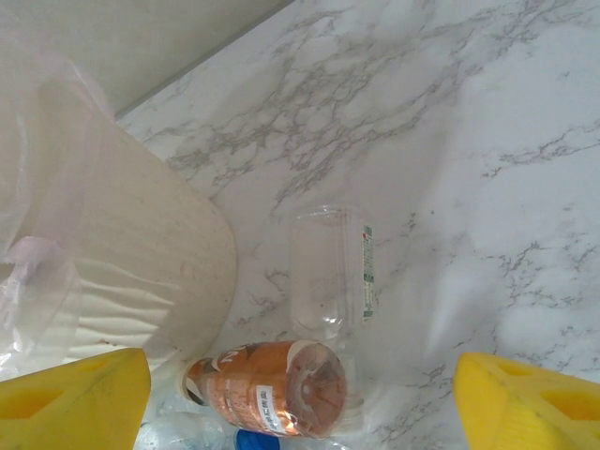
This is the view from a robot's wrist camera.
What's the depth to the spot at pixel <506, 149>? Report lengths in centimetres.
30.5 centimeters
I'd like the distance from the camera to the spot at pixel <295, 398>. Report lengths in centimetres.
20.5 centimeters
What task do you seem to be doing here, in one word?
cleaning
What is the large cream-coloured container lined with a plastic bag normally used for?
holding trash
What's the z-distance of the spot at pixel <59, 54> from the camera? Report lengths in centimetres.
15.9 centimeters
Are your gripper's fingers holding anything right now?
No, they're empty.
